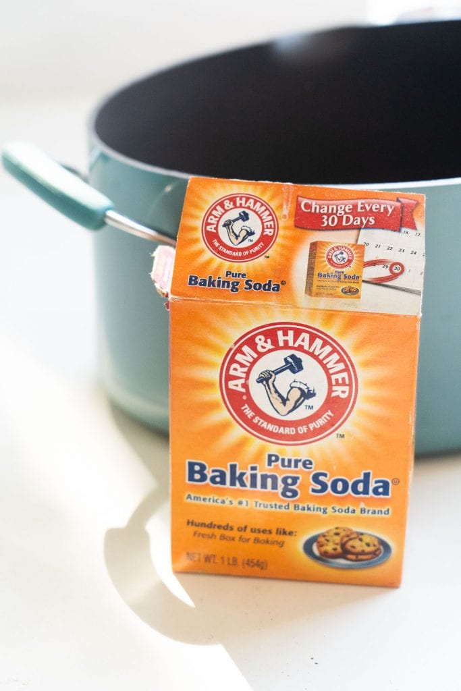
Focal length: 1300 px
Q1. Planning a pinch grasp on the orange cardboard box at <291, 382>: how wide is it? Tell me briefly.
A1. 0.079 meters

Q2. Please tell me how long the orange cardboard box at <291, 382> is. Tell me briefly.
A2. Approximately 0.128 meters.

Q3. depth of the orange cardboard box at <291, 382>
Answer in a sentence.
A3. It's 0.426 meters away.

